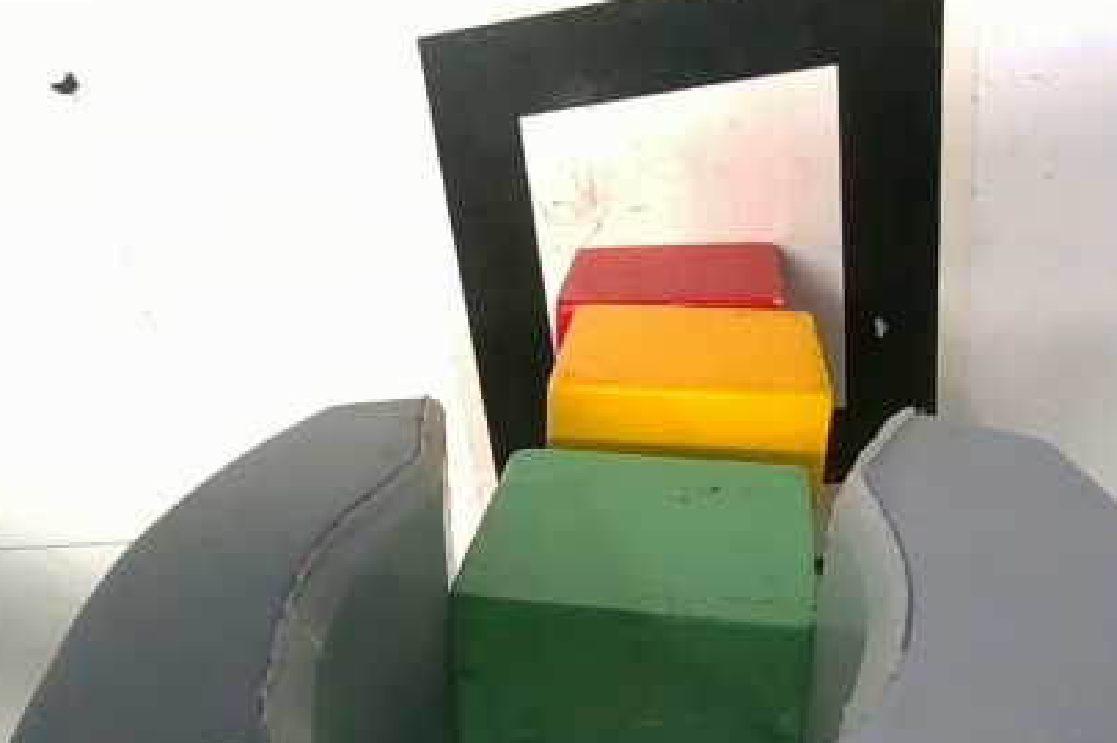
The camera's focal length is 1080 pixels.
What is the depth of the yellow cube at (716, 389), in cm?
15.4
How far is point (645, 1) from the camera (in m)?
0.203
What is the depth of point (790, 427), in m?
0.151
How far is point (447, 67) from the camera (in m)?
0.216
